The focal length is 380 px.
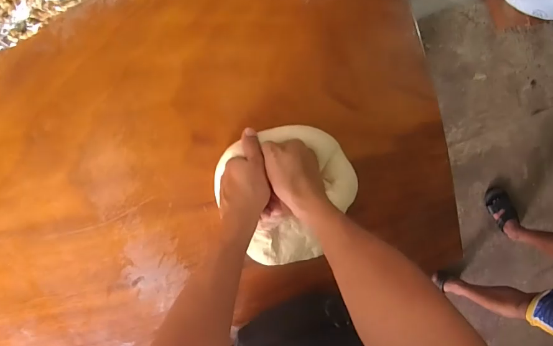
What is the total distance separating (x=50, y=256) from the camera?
0.54 meters

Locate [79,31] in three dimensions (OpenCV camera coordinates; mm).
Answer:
(-273, -206, 460)

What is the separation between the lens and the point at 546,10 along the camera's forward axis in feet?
3.67

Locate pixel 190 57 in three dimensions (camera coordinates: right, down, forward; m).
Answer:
(-0.118, -0.163, 0.507)

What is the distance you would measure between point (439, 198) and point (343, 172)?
0.660ft

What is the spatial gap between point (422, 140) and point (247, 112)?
27.5 cm

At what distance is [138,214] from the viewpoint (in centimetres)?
54.6

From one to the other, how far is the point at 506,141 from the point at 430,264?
107.9 cm

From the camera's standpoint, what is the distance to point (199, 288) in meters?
0.37

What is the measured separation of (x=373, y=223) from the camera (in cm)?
60.8

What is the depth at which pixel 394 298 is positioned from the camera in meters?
0.30

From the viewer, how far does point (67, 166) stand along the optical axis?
51.1 centimetres

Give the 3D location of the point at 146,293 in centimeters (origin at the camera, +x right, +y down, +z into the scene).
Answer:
(-21.2, 19.1, 57.3)

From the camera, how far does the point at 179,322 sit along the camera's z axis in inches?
13.32

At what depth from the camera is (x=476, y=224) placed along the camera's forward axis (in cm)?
150.6
